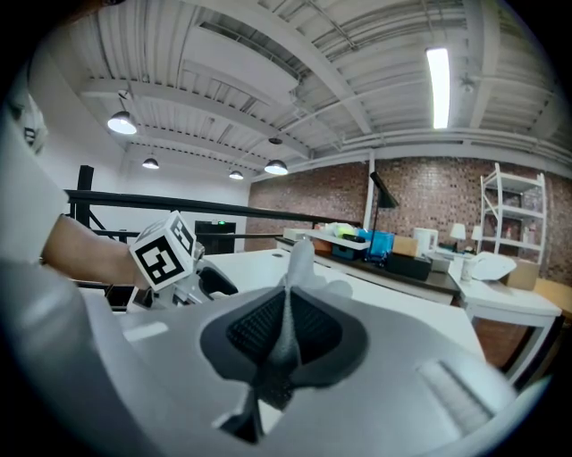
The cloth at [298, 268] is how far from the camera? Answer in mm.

The depth is 125 mm.

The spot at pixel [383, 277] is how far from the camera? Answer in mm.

The depth is 521 mm.

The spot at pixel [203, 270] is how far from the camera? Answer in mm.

The depth is 214 mm.

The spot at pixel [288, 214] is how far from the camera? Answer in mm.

The depth is 1285 mm.

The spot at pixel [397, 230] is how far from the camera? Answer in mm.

The depth is 2101 mm.

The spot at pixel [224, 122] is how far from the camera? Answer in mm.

The depth is 2624 mm.

